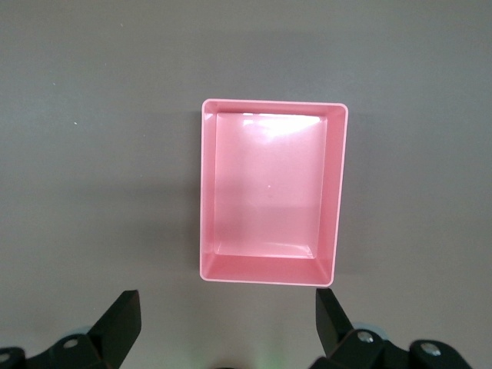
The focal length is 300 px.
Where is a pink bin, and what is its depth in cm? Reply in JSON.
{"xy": [272, 154], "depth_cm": 59.9}
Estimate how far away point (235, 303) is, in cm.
65.3
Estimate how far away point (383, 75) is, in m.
0.567
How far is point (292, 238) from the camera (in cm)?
62.5
